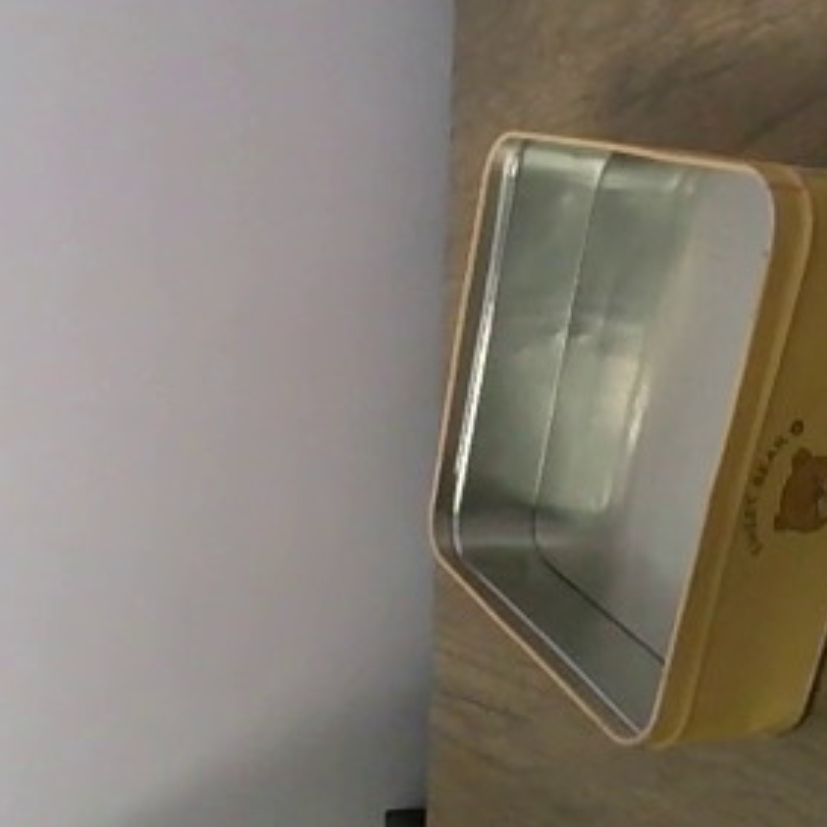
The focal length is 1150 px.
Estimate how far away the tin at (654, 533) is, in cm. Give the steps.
Real size ≈ 21.2 cm
Edges: (620, 738), (717, 161)
Size in pixels = √((717 - 620)² + (738 - 161)²) = 585 px
Distance = focal length × real size / size in pixels = 1150 × 21.2 / 585 = 41.7 cm
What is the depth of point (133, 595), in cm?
65.2
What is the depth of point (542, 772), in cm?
52.9
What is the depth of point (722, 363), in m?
0.420
